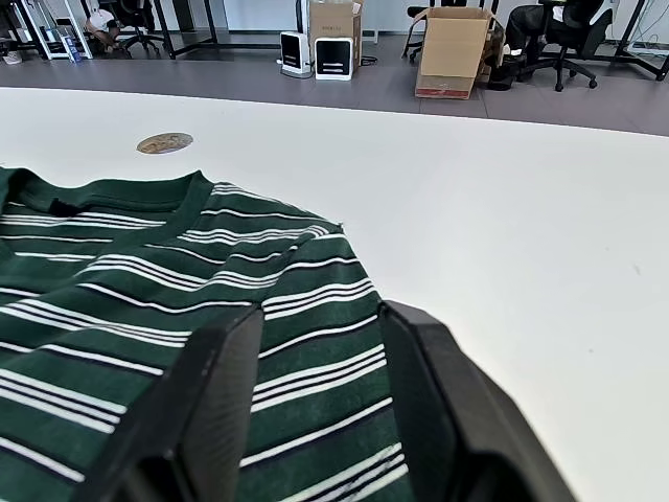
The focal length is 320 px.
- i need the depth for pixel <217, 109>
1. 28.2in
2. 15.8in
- 2.
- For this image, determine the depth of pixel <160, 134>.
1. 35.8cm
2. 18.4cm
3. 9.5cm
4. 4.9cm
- 1.
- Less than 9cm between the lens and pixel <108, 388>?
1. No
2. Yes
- 1.
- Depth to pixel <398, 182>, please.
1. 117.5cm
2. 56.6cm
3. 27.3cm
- 3.
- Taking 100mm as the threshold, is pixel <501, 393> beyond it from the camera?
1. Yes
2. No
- 2.
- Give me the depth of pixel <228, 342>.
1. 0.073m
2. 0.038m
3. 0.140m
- 1.
